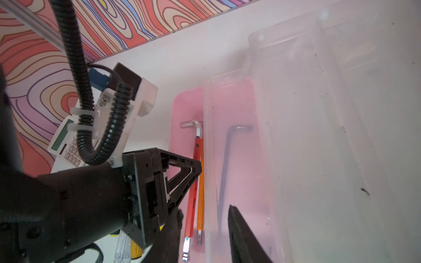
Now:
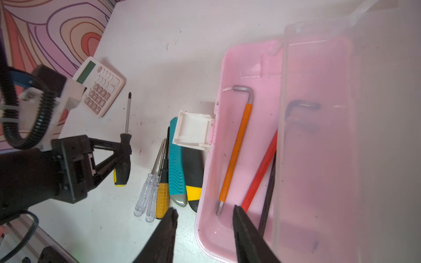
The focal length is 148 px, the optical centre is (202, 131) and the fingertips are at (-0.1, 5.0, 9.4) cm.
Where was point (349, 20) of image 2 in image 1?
[243, 70]
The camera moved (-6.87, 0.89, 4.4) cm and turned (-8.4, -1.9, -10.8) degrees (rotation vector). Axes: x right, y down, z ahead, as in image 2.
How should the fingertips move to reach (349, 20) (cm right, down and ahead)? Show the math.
In image 1: (243, 70)
Lens distortion: small
Without the rotation = (243, 70) rotated by (8.4, 1.9, 10.8) degrees = (265, 52)
Disparity in x = 265 - 349 = -84 px
Pixels from centre = 265 - 202 = 63 px
Depth = (focal length * move right - pixels from centre * move ahead) / disparity = (148 * (-6.87) - 63 * 4.4) / (-84) = (-1016.76 - 277.2) / (-84) = -1293.96 / (-84) = 15.4 cm
Right of the camera: about 15.4 cm
Down from the camera: about -10.8 cm
From the fingertips = (right, down, depth) - fingertips = (15.4, -10.8, 15.4) - (-0.1, 5.0, 9.4) = (15.5, -15.8, 6.0) cm
Would closing now pinch that exact spot? no
